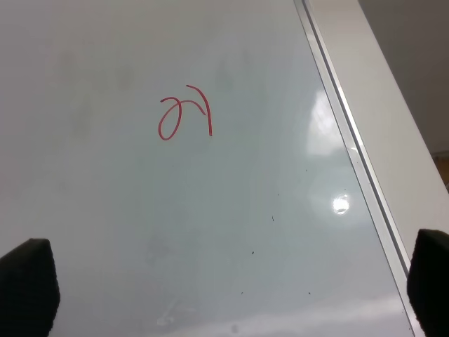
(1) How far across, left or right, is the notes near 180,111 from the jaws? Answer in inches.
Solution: Left: 1.9 inches.
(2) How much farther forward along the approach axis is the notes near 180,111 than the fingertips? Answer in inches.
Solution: 13.8 inches.
